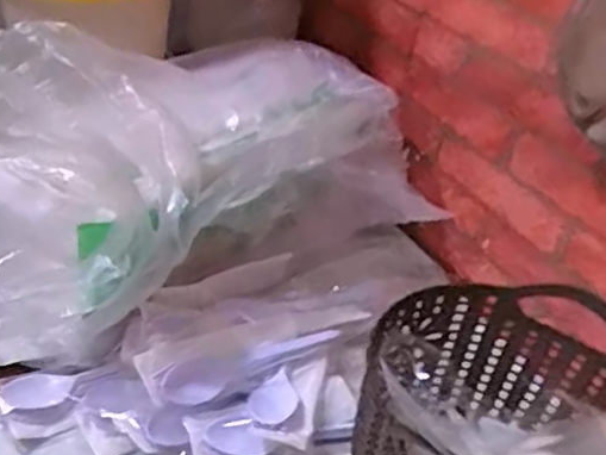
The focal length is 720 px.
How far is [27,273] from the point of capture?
1.363 ft

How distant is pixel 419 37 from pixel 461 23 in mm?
46

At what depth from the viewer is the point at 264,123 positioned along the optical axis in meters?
0.563

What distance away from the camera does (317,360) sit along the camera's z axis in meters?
0.531

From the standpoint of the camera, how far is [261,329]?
0.517 m

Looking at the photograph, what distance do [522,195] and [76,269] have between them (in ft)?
1.101

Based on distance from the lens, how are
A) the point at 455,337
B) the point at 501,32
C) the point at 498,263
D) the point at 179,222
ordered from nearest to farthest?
the point at 179,222, the point at 455,337, the point at 501,32, the point at 498,263

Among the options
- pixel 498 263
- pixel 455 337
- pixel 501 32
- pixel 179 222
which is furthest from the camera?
pixel 498 263

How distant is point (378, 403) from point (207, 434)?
12.7cm

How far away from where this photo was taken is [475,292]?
47.7cm

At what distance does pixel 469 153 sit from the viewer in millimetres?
616

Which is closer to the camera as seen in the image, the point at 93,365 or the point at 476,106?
the point at 93,365

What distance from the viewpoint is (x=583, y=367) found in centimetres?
47.4

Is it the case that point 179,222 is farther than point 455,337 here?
No

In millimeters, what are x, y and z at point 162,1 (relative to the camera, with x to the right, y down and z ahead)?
(-117, -186, 594)

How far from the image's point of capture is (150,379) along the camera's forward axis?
457mm

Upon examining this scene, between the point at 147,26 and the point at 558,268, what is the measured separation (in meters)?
0.374

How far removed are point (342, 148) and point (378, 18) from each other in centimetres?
18.3

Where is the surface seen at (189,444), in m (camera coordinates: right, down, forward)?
(-0.073, 0.140, 0.457)

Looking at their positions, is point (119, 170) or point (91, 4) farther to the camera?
point (91, 4)

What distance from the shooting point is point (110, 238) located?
16.74 inches

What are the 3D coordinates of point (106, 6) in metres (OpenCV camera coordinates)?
(-0.150, -0.169, 0.543)

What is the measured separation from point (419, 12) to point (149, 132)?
0.937ft
